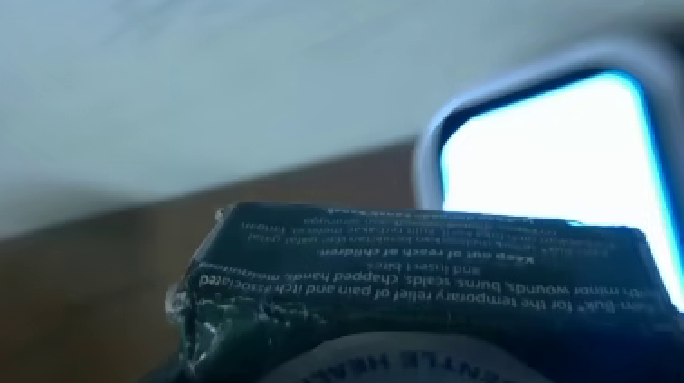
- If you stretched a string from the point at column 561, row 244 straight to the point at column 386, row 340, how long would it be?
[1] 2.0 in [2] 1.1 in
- 2
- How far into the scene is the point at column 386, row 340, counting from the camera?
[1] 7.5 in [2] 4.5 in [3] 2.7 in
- 3
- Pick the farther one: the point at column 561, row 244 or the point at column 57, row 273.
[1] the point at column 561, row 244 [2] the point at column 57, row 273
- 2
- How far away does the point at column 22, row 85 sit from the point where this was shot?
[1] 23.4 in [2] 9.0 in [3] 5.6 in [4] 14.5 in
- 4
